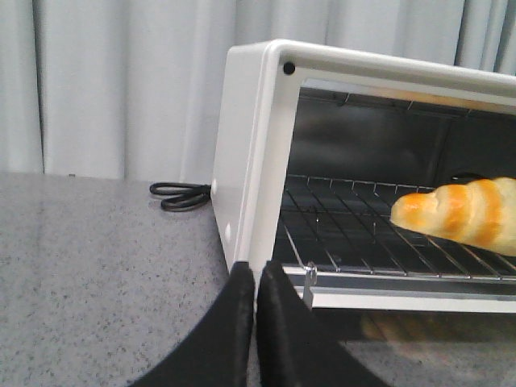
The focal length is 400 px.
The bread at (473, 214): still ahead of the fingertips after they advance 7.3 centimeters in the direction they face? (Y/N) Y
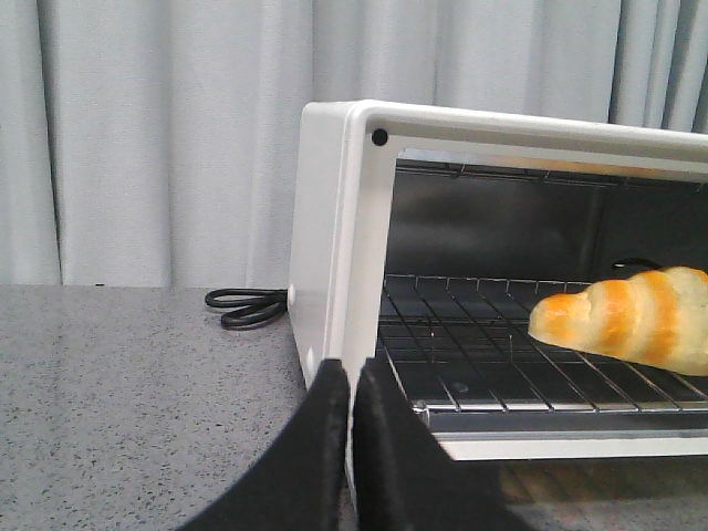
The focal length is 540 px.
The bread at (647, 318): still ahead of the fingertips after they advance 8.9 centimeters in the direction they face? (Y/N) Y
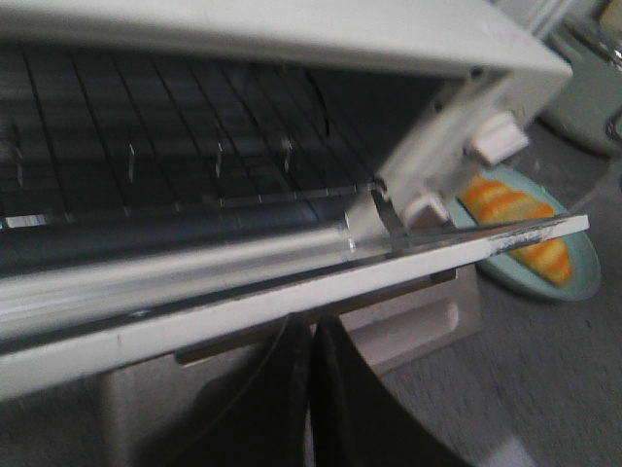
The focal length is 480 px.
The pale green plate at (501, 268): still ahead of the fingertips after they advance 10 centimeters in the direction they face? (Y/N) Y
